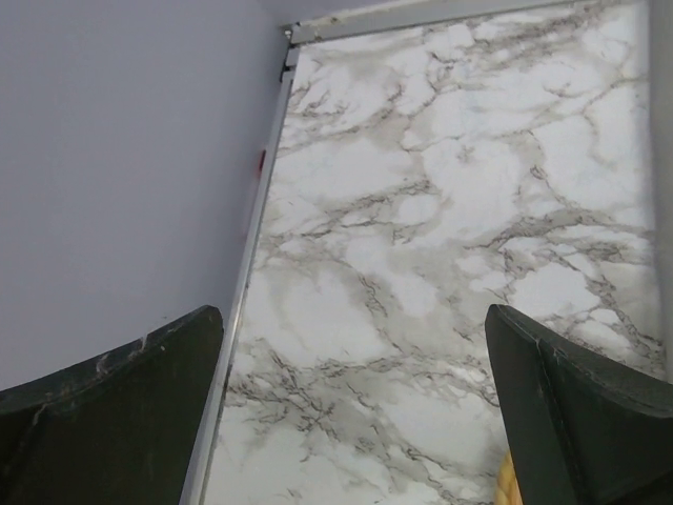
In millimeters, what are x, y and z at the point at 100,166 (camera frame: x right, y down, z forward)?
(-177, -65, 360)

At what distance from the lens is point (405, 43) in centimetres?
43.4

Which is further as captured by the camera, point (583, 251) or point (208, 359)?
point (583, 251)

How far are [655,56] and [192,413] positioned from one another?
15.17 inches

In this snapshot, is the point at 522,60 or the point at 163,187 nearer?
the point at 522,60

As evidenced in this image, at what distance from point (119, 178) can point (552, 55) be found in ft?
1.196

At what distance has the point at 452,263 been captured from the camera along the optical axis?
0.352 meters

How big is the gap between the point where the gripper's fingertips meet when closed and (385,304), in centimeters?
22.3

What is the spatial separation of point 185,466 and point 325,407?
0.254m

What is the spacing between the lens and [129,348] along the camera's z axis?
0.353 feet

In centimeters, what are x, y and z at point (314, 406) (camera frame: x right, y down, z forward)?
(-1.7, 12.5, 37.2)

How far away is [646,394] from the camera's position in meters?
0.071

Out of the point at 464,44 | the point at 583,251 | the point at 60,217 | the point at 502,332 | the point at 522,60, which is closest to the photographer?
the point at 502,332

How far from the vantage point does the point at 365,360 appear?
1.190 feet

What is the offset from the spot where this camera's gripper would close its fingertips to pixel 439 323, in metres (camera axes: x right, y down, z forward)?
(0.073, 0.034, 0.195)

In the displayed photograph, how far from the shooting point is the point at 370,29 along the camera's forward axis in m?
0.459

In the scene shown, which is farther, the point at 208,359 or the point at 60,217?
the point at 60,217

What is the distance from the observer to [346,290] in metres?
0.388

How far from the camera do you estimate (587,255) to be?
1.010 feet

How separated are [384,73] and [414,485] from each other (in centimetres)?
35.8

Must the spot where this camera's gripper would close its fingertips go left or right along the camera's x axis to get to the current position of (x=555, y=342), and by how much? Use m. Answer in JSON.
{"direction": "right", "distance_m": 0.045}

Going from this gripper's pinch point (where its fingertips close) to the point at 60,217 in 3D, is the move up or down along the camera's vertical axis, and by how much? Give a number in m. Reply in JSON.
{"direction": "up", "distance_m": 0.045}

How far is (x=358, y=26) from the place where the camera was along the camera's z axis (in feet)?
1.535

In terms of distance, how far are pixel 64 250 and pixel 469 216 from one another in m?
0.300

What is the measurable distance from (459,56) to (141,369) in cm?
39.4

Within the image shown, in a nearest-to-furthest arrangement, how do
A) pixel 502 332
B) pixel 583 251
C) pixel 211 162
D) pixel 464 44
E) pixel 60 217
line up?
pixel 502 332, pixel 583 251, pixel 60 217, pixel 464 44, pixel 211 162

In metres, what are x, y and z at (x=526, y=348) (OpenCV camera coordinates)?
(0.047, 0.024, 0.109)
